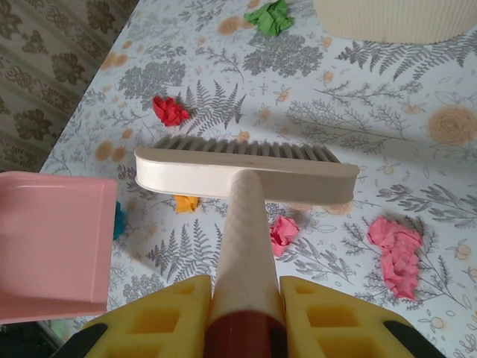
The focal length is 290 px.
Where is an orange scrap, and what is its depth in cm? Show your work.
Pixel: (185, 203)
Endpoints: (175, 204), (198, 204)
Apparent span = 198 − 175 = 23 px
Actual span ≈ 3.2 cm
Distance = focal length × actual span / apparent span = 290 × 3.2 / 23 = 40.3 cm
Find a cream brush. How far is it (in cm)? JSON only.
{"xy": [246, 170], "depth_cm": 18.3}
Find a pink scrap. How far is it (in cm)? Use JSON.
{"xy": [283, 233], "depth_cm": 31.2}
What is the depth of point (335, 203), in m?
0.19
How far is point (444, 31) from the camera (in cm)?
32.1
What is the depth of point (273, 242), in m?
0.32
